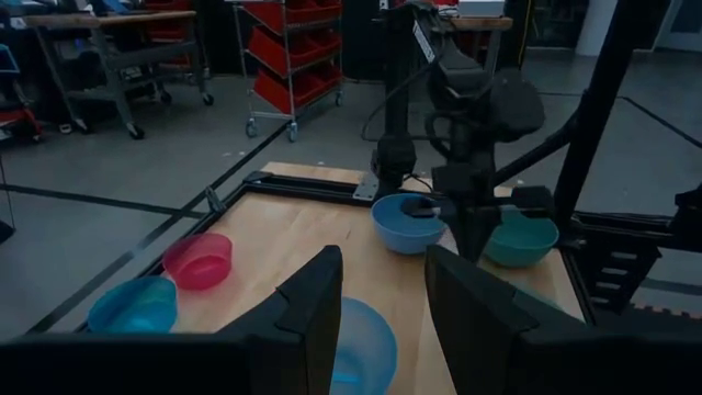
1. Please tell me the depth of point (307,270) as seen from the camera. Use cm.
8.6cm.
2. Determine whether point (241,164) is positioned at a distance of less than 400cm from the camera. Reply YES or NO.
YES.
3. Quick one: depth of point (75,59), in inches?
127.6in.
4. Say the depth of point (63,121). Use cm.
342.6cm.
